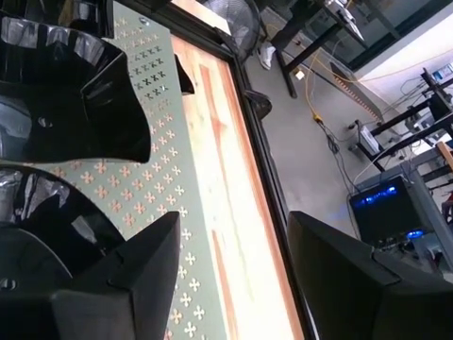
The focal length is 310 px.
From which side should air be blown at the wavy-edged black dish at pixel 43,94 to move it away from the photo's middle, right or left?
right
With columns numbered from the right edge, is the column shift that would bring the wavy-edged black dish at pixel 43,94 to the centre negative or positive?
negative
